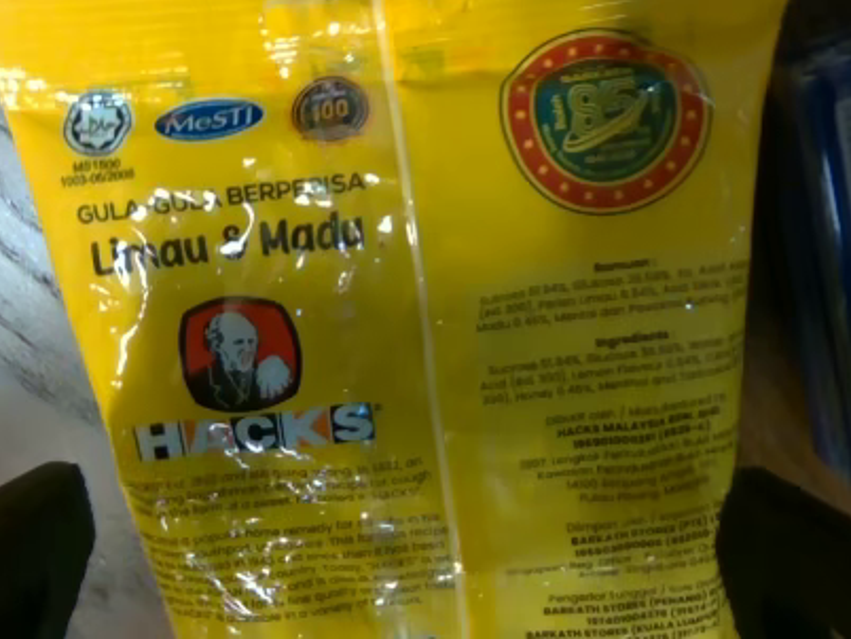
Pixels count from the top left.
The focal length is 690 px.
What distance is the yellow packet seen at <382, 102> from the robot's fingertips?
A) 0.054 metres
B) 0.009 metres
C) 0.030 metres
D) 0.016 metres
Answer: A
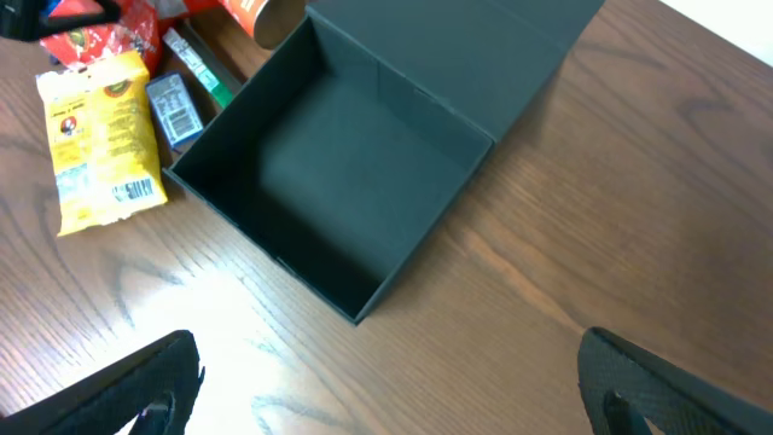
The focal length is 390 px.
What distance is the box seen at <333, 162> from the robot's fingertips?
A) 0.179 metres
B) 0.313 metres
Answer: B
